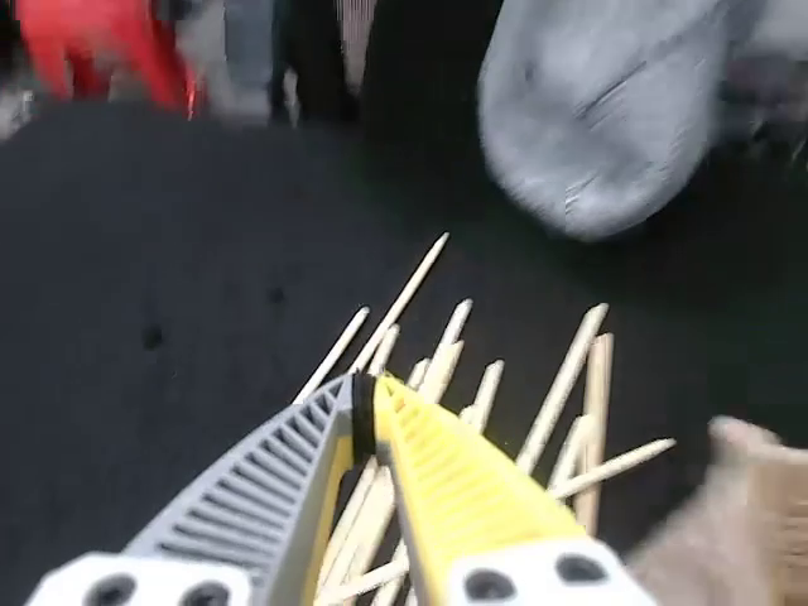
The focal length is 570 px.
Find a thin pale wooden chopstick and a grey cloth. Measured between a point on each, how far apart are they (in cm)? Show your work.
Thin pale wooden chopstick: at (599, 366), depth ≈ 32.2 cm
Grey cloth: at (578, 163), depth ≈ 35.4 cm
Offset in the image plane ≈ 12.2 cm
Depth offset = 35.4 - 32.2 = 3.2 cm
Straight-line distance = √(offset in the image plane² + depth offset²) = √(12.2² + 3.2²) = 12.6 cm
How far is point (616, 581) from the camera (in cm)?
7.3
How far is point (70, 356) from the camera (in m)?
0.350
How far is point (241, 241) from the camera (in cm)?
40.1
